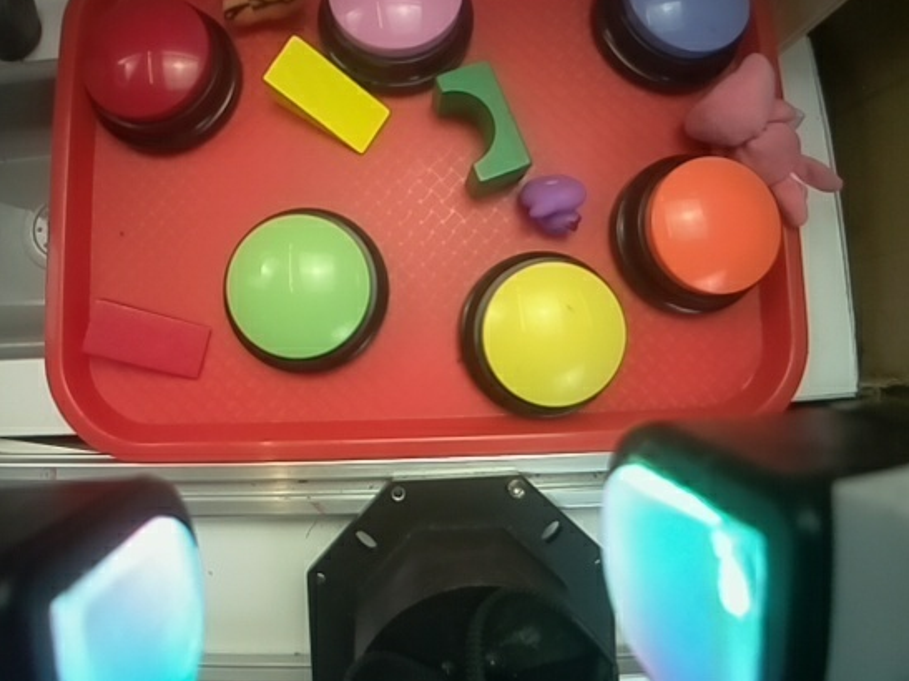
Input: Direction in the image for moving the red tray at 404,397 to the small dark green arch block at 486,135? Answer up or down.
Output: up
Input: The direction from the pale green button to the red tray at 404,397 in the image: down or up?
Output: down
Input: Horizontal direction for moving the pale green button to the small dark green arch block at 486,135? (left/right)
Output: right
